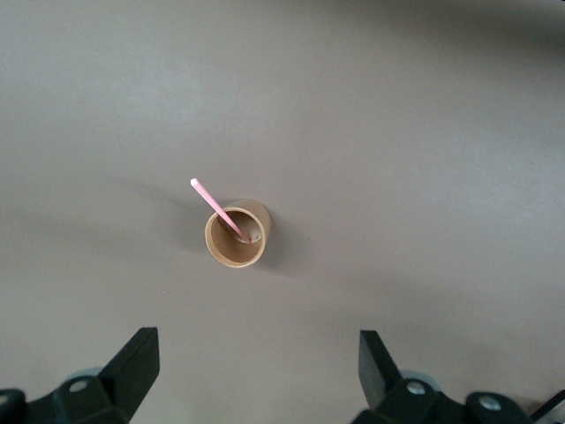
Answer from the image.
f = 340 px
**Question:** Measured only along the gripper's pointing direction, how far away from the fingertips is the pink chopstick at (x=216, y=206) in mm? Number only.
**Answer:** 265

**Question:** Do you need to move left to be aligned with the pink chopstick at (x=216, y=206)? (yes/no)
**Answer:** Yes

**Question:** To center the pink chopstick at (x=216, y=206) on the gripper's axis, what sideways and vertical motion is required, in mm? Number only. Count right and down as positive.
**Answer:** (-71, -38)

